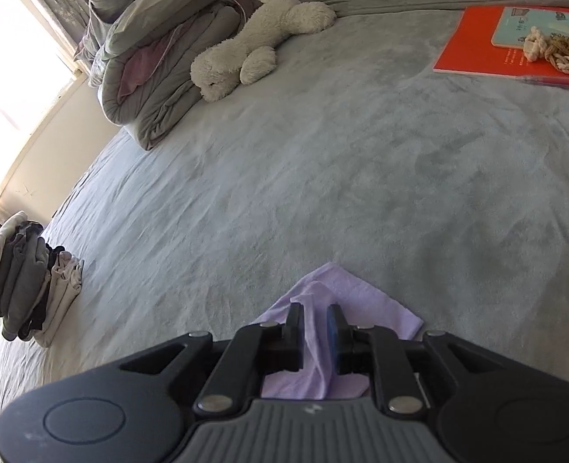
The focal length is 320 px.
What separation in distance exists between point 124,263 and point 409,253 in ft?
1.36

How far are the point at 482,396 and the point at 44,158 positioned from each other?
9.189ft

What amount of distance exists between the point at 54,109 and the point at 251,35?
2236 millimetres

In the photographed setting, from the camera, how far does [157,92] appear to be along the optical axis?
0.70m

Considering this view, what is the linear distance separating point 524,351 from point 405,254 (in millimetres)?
98

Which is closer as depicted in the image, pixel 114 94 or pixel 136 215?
pixel 136 215

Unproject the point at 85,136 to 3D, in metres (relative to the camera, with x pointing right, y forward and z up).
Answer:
(-1.559, 2.093, 0.725)

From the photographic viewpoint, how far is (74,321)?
0.47m

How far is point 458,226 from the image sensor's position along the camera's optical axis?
0.18 m

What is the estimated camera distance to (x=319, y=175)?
294 mm

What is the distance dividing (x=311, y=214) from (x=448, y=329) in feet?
0.50

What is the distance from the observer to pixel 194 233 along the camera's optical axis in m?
0.37

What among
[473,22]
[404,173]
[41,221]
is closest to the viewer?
[404,173]

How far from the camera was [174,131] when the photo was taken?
699 millimetres

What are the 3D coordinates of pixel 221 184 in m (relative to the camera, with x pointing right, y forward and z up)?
(-0.082, 0.407, 0.060)

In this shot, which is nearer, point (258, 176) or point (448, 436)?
point (448, 436)

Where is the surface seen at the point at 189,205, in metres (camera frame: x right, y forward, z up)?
(-0.130, 0.429, 0.035)

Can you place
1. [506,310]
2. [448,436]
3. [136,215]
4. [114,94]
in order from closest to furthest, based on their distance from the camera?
[448,436] < [506,310] < [136,215] < [114,94]

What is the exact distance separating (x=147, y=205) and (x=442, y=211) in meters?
0.47

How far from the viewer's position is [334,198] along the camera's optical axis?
265 millimetres

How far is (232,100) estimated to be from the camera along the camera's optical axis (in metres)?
0.56

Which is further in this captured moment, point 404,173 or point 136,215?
point 136,215

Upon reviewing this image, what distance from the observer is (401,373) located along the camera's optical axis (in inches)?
2.60
